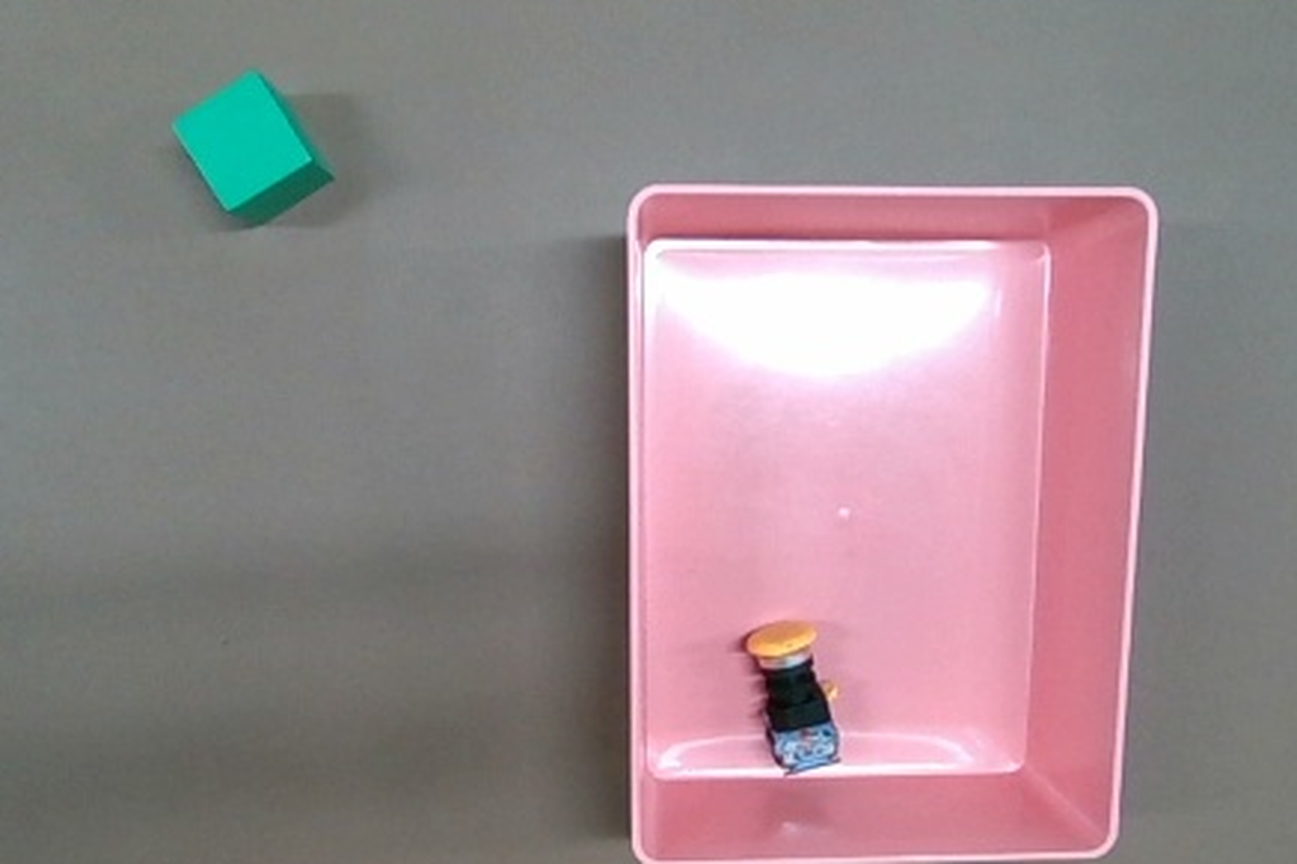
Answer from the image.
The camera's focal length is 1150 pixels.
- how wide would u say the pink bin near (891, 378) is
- Around 10.1 inches across.
